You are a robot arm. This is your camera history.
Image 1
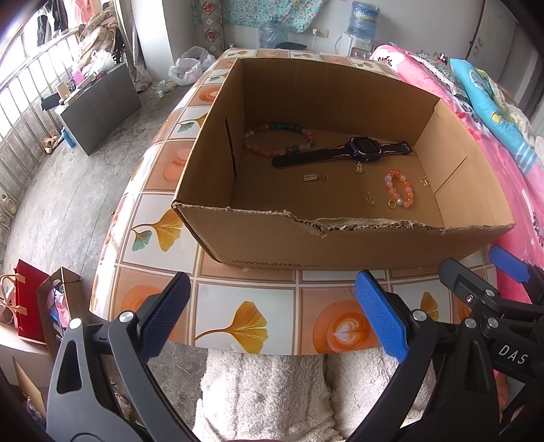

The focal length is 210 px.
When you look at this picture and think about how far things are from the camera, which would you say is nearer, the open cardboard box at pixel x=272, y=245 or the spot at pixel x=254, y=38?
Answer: open cardboard box at pixel x=272, y=245
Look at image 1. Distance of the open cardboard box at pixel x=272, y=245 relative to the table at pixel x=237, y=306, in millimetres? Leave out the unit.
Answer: 85
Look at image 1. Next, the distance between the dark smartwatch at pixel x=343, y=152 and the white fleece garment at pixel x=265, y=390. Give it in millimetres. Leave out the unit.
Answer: 302
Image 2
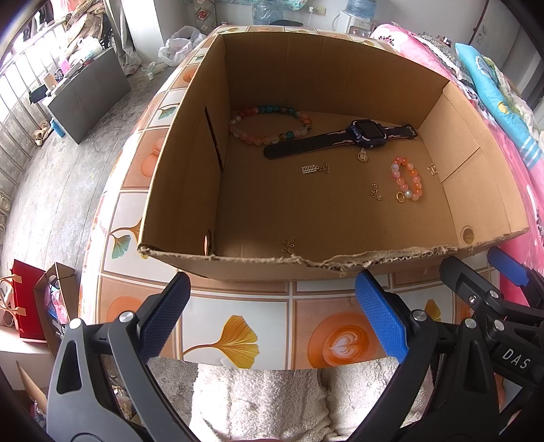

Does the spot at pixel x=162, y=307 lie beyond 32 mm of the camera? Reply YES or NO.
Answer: YES
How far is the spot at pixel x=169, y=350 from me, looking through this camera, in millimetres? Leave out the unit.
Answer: 142
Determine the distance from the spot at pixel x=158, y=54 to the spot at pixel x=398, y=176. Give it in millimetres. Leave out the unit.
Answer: 1800
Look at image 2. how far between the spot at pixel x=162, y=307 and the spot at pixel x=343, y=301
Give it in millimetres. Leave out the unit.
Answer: 147
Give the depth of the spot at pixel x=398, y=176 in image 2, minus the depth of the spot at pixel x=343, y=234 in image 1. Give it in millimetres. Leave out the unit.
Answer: 102
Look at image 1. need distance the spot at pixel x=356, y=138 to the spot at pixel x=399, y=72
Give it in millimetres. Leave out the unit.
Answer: 585
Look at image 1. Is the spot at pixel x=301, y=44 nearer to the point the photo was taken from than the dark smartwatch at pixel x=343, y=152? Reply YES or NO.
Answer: NO
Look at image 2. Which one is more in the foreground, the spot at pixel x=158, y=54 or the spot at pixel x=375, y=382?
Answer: spot at pixel x=375, y=382
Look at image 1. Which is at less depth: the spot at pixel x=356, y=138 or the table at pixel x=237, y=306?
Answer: table at pixel x=237, y=306
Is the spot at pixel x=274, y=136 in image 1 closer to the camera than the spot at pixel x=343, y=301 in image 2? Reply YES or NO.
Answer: NO
